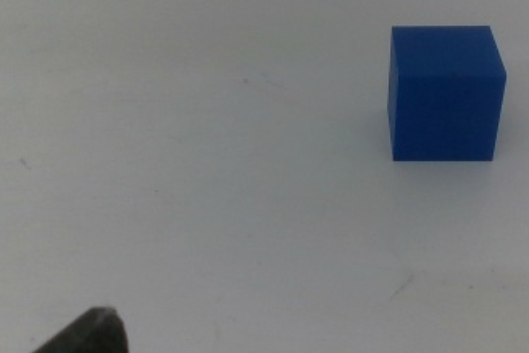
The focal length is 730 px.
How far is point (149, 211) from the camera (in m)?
0.34
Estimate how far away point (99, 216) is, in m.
0.34
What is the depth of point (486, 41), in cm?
36.8
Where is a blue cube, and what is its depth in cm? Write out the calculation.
Position in the image: (445, 91)
Endpoints: (447, 26), (447, 160)
Size in the image = 160 - 26 = 134 px
True size: about 6.9 cm
Depth = focal length * true size / size in the image = 730 * 6.9 / 134 = 37.6 cm
